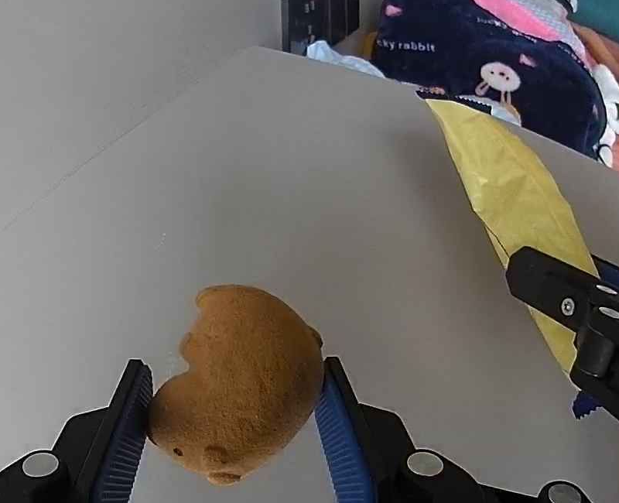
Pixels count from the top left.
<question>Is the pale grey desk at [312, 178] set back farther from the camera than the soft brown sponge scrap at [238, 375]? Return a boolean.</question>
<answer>True</answer>
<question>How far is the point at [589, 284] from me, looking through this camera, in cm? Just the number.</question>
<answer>12.9</answer>
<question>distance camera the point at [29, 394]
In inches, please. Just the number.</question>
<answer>6.9</answer>
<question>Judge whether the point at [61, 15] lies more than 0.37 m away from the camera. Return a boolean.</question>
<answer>False</answer>
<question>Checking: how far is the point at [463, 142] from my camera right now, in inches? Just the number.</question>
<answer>7.5</answer>
